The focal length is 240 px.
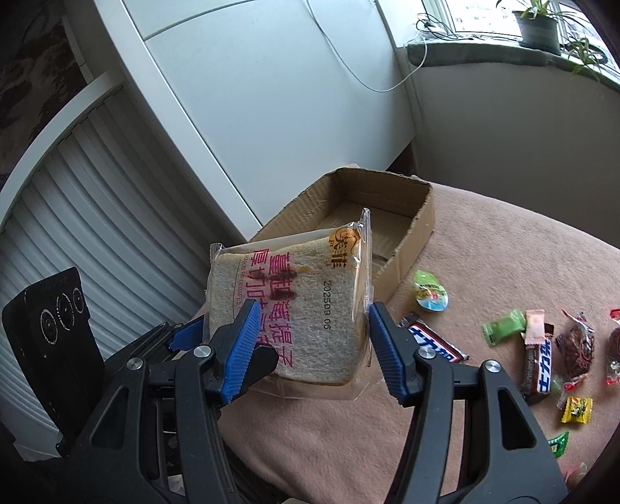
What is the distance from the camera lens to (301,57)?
33.9cm

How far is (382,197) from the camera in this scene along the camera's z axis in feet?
1.027

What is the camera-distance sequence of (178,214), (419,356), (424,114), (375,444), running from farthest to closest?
(424,114) → (178,214) → (375,444) → (419,356)

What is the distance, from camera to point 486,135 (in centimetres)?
49.5

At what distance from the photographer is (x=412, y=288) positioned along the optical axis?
23.5cm

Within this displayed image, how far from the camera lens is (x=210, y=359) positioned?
7.0 centimetres

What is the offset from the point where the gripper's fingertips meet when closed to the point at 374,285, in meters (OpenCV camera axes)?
(0.050, -0.004, 0.059)

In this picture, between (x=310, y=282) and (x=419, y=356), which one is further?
(x=310, y=282)

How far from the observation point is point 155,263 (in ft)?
1.337

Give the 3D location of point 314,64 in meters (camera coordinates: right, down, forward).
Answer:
(0.005, -0.346, 0.361)

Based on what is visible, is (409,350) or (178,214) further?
(178,214)

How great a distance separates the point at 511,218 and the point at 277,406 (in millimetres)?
352

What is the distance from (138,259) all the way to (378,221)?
439mm

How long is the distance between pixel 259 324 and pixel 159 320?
18.53 inches

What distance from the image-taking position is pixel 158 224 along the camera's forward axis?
391 millimetres

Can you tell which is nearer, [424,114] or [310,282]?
[310,282]

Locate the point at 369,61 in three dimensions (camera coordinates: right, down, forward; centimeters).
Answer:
(14.4, -45.4, 44.8)

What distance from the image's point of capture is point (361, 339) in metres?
0.101

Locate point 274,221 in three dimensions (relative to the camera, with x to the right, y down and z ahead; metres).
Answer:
(-0.049, -0.031, 0.311)

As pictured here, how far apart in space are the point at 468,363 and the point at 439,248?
0.138 metres

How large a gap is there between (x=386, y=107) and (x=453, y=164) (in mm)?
309

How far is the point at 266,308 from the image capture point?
119mm

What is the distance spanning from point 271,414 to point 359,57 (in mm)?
670

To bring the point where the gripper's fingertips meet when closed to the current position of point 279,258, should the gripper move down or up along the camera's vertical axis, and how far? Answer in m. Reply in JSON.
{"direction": "up", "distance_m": 0.029}

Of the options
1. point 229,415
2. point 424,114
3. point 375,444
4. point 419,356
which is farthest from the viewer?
point 424,114

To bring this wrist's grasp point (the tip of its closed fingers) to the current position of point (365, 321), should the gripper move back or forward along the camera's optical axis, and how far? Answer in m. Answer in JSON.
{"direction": "back", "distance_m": 0.023}

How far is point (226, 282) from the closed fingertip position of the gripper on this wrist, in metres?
0.058
